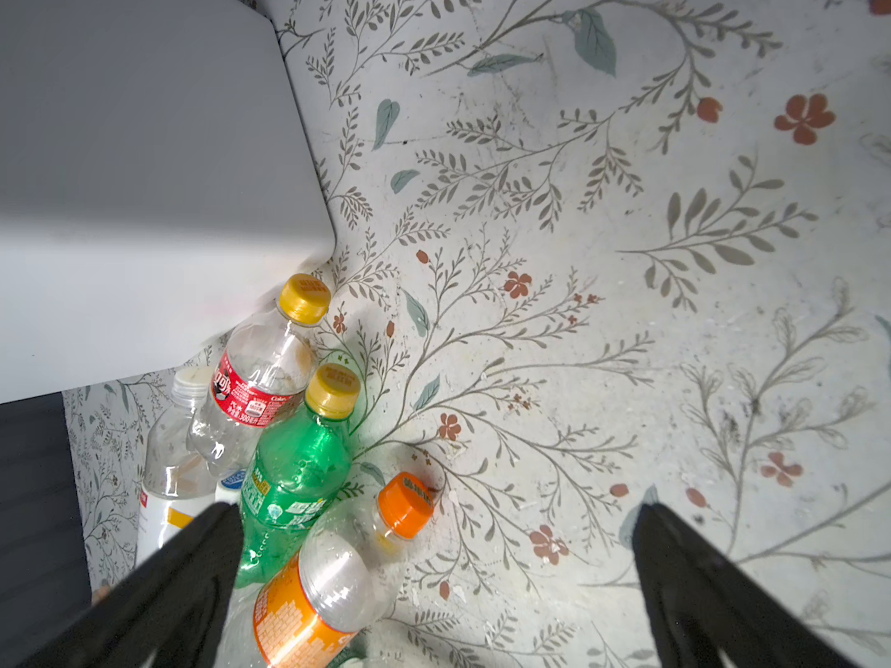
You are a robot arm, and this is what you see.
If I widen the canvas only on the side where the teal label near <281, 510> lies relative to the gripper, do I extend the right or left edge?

Left.

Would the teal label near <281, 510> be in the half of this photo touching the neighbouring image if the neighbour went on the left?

Yes.

